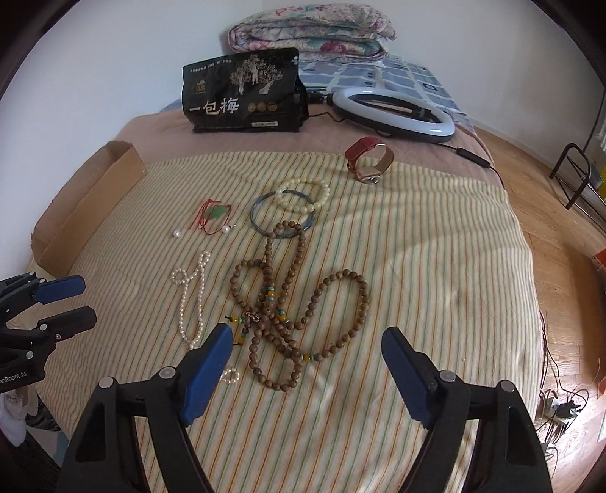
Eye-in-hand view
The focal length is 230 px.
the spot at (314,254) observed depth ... 215 mm.
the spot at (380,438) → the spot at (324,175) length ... 281 mm.
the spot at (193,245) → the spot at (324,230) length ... 139 mm.
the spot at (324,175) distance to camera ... 274 mm.
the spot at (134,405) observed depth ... 52 mm.
